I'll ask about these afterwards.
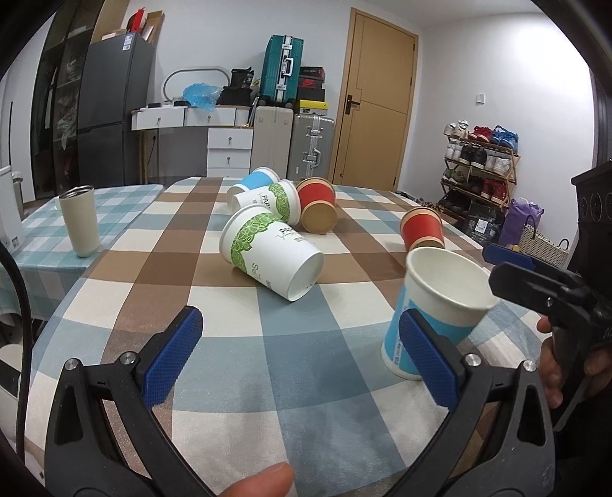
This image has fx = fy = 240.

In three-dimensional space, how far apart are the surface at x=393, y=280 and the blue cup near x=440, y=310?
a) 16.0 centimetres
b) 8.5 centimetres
a)
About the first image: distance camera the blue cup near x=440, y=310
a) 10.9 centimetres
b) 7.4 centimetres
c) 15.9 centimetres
a)
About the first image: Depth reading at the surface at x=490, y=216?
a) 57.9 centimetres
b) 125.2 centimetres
b)
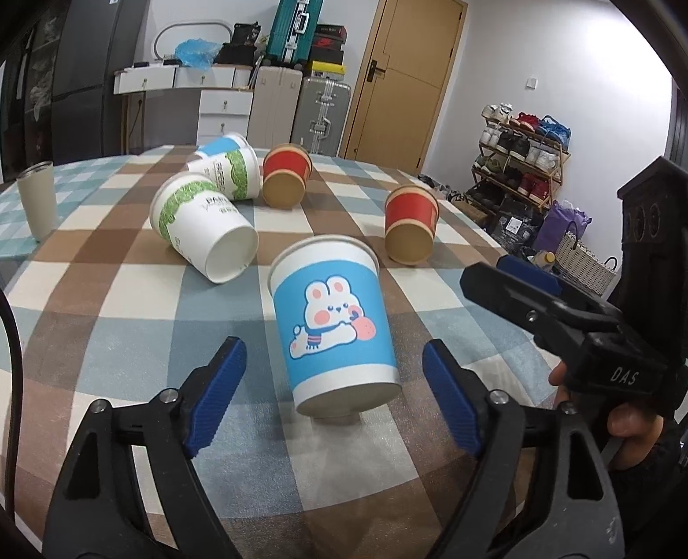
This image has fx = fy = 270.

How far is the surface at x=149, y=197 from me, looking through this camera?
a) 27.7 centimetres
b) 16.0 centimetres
a)
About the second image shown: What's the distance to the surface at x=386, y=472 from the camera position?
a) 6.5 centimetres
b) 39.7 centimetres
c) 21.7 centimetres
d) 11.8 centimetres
d)
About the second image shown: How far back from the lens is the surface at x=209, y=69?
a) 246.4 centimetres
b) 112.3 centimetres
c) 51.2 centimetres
b)
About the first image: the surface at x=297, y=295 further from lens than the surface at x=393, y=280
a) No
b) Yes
a)
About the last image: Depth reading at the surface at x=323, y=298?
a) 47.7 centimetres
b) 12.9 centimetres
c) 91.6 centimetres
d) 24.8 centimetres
b)
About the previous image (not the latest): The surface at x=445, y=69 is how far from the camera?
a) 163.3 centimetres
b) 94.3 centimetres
a)
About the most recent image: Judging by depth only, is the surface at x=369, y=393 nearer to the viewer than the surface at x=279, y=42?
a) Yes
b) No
a)
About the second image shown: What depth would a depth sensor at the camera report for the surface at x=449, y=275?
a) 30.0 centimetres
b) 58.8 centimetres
a)
